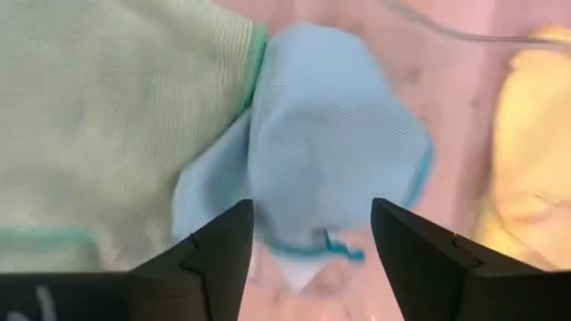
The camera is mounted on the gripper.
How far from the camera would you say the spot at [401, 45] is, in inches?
7.5 in
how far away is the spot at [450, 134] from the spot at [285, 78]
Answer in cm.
14.1 cm
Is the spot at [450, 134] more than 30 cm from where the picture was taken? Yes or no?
No
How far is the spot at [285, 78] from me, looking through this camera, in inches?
5.0 in
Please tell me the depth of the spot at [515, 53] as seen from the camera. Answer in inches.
8.1 in
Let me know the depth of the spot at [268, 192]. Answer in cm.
13.6 cm
